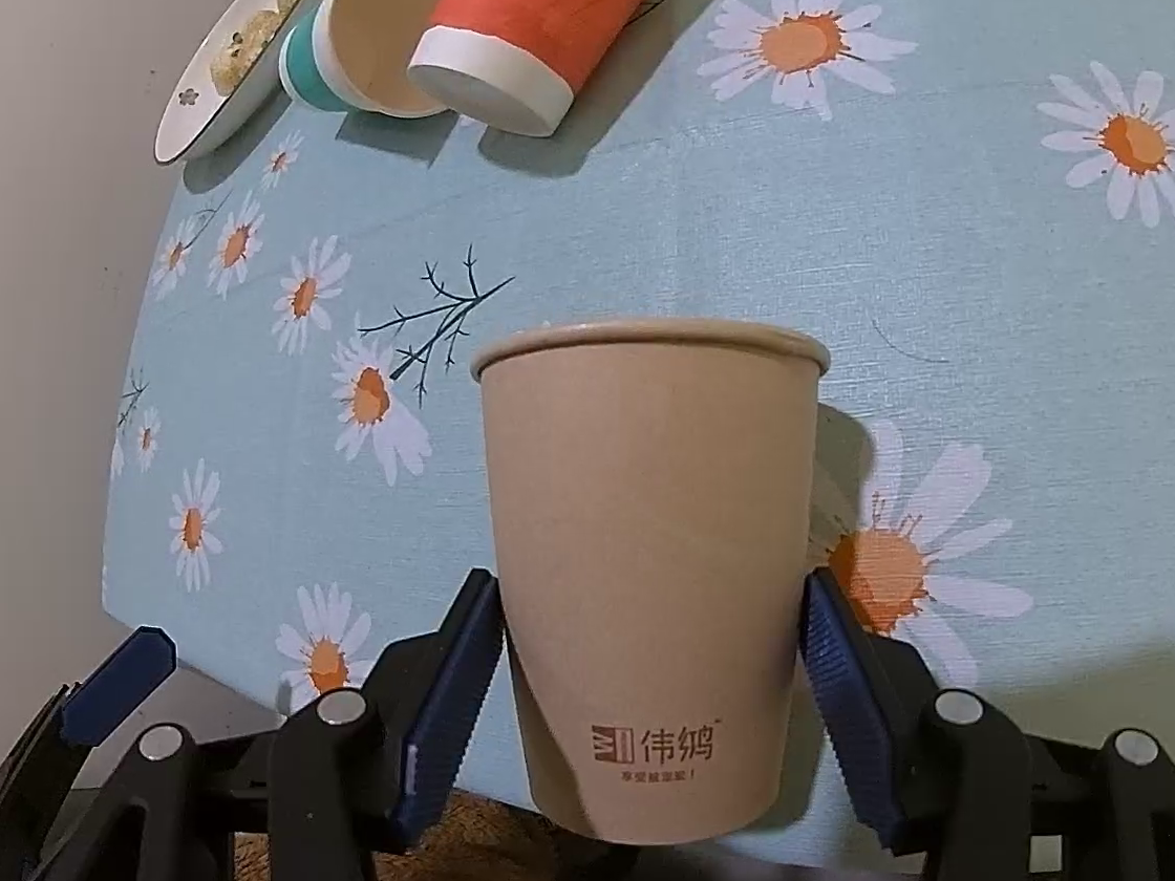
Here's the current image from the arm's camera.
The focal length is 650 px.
* **camera range to the plain brown paper cup at pixel (647,558):** 9.6 centimetres
* **the plain brown paper cup at pixel (647,558) physical width:** 5.3 centimetres
